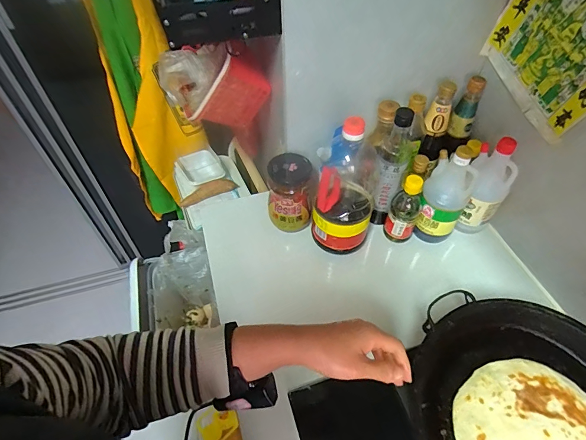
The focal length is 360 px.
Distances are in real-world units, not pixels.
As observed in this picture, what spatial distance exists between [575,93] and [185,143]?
3.051 ft

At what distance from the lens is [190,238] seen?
0.828 m

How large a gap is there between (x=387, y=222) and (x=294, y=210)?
202 millimetres

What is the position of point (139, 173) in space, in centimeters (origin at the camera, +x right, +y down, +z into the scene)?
(-47.2, -14.3, 113.3)

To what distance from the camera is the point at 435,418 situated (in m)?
0.449

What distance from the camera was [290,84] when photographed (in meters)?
0.601

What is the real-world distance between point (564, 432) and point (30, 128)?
1.574 meters

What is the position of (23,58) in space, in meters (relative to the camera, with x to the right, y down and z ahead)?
(-0.694, -0.416, 0.964)

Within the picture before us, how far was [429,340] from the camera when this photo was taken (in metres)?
0.482

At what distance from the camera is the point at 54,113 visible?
114.2 centimetres

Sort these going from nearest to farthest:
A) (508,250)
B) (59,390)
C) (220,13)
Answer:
(59,390) → (220,13) → (508,250)

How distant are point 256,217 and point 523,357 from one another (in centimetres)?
56.8

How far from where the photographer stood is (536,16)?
1.823 ft

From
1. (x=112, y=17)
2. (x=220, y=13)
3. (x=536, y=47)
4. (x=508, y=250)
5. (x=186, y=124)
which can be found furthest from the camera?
(x=186, y=124)

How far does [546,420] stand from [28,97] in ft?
4.717

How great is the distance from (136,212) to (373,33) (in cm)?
123.0

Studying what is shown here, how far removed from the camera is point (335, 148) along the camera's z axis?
0.645 metres

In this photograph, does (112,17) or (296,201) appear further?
(112,17)

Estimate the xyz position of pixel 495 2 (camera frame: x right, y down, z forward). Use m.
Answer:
(0.346, -0.371, 0.595)

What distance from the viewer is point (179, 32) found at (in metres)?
0.502

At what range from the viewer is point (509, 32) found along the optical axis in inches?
24.14

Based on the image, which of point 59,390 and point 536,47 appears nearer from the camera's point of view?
point 59,390
